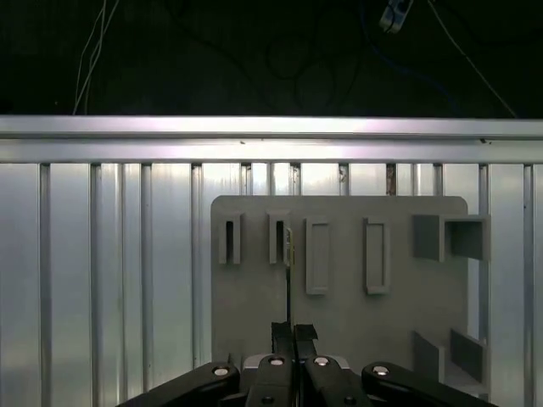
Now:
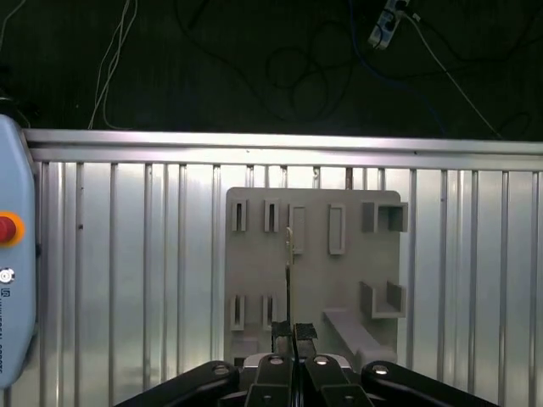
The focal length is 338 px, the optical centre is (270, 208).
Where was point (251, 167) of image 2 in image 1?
[248, 165]
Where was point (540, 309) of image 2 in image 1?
out of view
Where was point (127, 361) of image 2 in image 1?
out of view
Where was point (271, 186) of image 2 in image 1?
[277, 192]
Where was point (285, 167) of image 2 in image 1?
[297, 164]
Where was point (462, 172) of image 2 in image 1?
out of view
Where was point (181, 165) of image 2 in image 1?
[144, 165]
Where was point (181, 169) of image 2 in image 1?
[144, 170]
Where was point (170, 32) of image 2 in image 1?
[158, 19]
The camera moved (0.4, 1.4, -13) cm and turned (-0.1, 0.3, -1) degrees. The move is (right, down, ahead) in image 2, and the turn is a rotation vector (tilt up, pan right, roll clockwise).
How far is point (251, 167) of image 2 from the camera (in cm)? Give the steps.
In image 1: (248, 165)
Lens distortion: small
Corrected for the turn = (248, 165) rotated by (0.1, -0.3, 1) degrees = (247, 164)
Disparity in x = 247 − 251 = -4 px, too small to triangulate
Depth ≈ 40.5 cm
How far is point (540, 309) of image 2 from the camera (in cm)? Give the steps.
In image 1: out of view, so can't triangulate
Depth ≈ 42.0 cm
